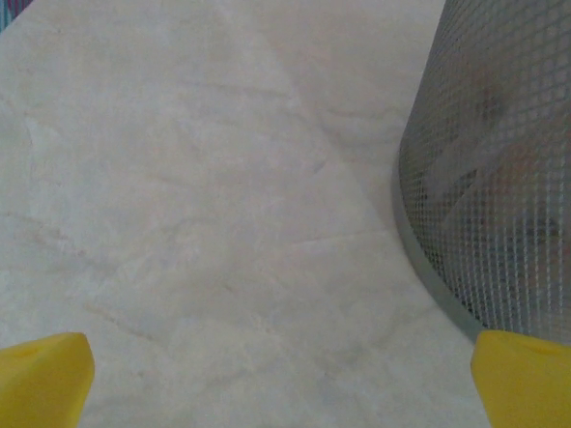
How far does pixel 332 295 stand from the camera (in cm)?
18.0

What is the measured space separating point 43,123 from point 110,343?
0.154m

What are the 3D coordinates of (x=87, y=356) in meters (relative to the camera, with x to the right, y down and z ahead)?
(-0.049, 0.035, 0.092)

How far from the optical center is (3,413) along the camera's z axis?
0.212 ft

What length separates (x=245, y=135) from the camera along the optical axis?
23.3 centimetres

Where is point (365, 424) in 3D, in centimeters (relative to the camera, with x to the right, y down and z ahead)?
(3.2, 8.4, 15.2)

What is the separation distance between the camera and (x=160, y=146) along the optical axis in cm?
22.7

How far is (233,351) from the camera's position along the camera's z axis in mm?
165

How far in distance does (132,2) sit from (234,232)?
244 millimetres

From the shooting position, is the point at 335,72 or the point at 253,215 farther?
the point at 335,72

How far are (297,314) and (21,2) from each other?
1.352 ft

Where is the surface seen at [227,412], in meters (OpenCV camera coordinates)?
(-0.023, 0.080, 0.152)

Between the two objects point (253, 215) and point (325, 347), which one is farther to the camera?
point (253, 215)

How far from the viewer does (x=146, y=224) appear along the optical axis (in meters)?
0.198

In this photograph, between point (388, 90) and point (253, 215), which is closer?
point (253, 215)

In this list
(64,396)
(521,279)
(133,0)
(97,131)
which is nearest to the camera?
(64,396)

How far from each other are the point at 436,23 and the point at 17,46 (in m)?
0.326

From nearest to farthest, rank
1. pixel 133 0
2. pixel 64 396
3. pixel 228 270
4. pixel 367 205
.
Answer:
pixel 64 396
pixel 228 270
pixel 367 205
pixel 133 0

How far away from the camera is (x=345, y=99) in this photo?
0.253 meters

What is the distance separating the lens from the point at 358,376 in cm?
16.1

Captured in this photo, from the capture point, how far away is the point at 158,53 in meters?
0.275

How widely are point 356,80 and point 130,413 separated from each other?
0.773 ft

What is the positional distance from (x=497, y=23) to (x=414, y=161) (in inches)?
2.86
